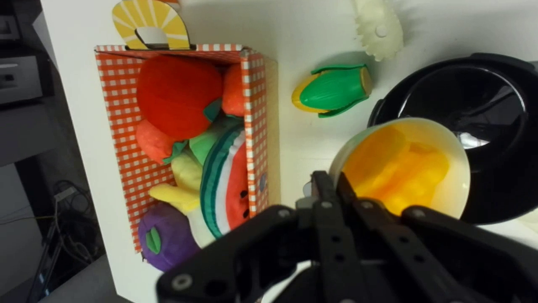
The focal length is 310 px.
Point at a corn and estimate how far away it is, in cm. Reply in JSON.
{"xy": [334, 90], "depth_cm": 27.9}
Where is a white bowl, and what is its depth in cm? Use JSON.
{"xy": [457, 189], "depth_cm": 18.6}
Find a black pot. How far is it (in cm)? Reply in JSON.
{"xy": [499, 189], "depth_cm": 23.8}
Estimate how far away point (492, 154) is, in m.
0.262
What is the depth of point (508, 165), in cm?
24.8
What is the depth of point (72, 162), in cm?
210.2
